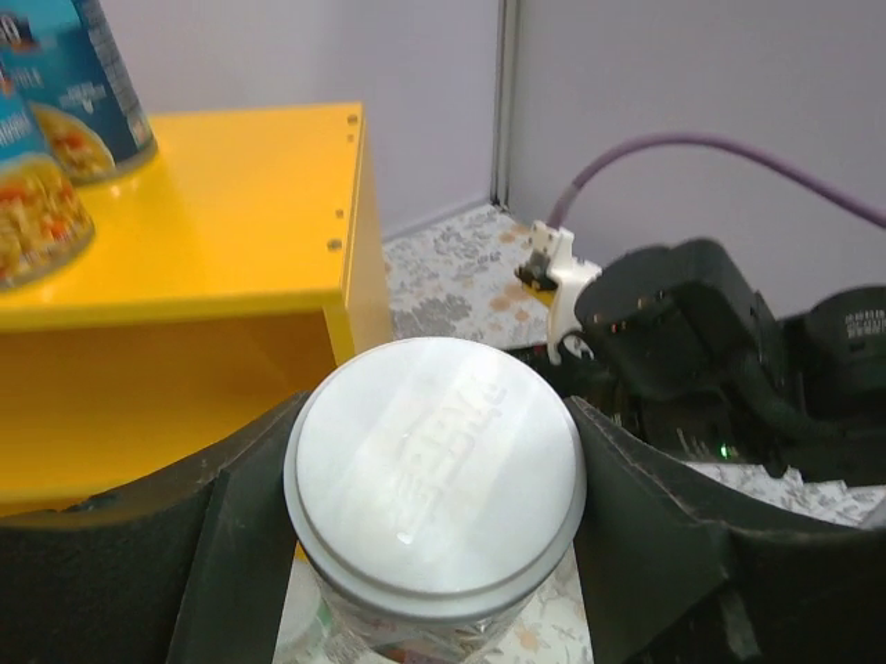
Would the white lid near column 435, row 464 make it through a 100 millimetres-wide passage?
yes
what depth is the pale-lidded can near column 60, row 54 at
295 millimetres
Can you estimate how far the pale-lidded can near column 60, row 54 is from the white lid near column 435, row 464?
335 millimetres
